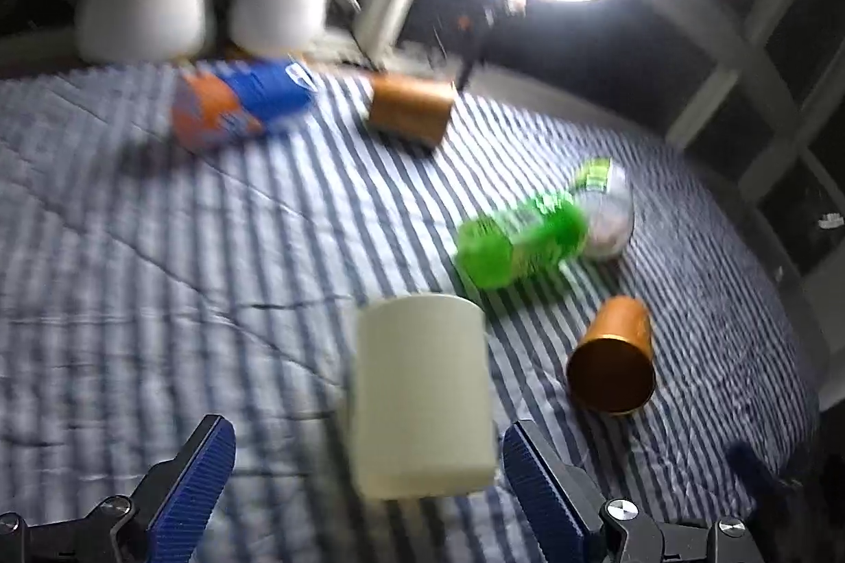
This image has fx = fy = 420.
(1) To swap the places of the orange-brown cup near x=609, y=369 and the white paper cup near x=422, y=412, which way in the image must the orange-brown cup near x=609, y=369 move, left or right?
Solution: Left
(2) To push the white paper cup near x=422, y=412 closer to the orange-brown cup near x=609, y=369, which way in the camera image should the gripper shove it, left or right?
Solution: Right
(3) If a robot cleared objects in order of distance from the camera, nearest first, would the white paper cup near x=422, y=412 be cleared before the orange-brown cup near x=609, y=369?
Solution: Yes
